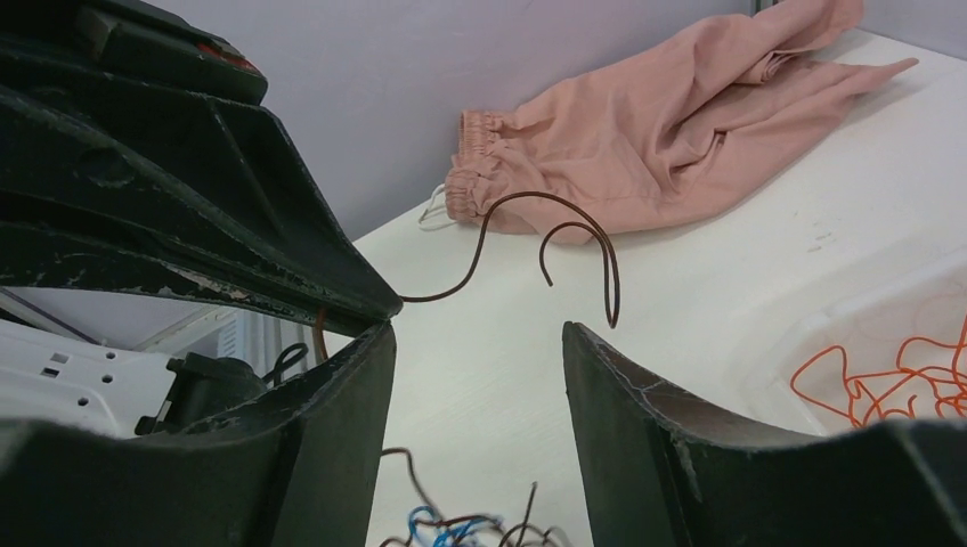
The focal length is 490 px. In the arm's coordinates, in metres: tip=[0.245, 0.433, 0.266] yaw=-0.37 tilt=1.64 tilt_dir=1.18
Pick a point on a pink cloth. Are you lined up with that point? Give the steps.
Pink cloth: pixel (656, 137)
Where the gripper would land if lowered straight down: below the image
Offset right in the image: about 0.116 m
Offset up in the image: about 0.345 m
Image right, in the arm's axes = (cos(yaw), sin(yaw)) = (cos(-0.37), sin(-0.37)) = (0.932, -0.362)
Image up, in the arm's axes = (-sin(yaw), cos(yaw)) = (0.362, 0.932)
Move = offset right * image right + offset up * image up = 0.116 * (0.932, -0.362) + 0.345 * (0.362, 0.932) = (0.233, 0.280) m
New position = tip + move = (0.245, 0.433) + (0.233, 0.280) = (0.478, 0.713) m
Distance to move = sqrt(0.233^2 + 0.280^2) = 0.364 m
Lined up (within 0.02 m)? 0.364 >= 0.02, so no
